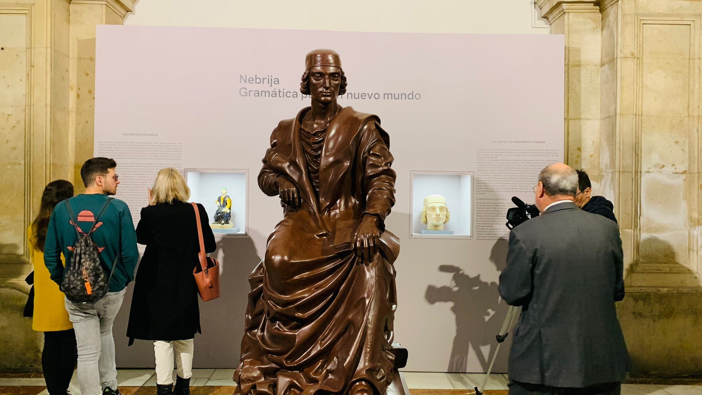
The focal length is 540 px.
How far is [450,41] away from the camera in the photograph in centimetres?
518

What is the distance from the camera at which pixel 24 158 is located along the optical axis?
5230 mm

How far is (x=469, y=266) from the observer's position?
524 cm

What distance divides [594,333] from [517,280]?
0.43 meters

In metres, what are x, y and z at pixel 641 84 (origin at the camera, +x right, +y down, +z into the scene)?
(2.81, -1.10, 5.26)

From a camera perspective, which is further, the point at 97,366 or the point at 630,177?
the point at 630,177

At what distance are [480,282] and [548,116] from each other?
1.72 metres

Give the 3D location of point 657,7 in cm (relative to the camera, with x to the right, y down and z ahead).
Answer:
(298, -185, 527)

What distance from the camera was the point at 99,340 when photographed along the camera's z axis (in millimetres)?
3744

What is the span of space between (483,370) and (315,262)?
3.13 m

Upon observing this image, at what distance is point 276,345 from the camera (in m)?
2.79

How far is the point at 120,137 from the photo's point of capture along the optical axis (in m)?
5.12

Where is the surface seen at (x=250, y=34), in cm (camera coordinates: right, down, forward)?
(-95, -155, 515)

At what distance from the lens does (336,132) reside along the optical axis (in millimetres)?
3217

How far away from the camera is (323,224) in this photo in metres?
3.17

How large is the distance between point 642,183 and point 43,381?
230 inches

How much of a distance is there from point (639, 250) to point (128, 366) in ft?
16.5

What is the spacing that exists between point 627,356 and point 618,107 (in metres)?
3.25

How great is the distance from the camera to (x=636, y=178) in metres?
5.21

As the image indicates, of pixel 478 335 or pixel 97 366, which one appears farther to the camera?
pixel 478 335

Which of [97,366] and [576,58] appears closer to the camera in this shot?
[97,366]
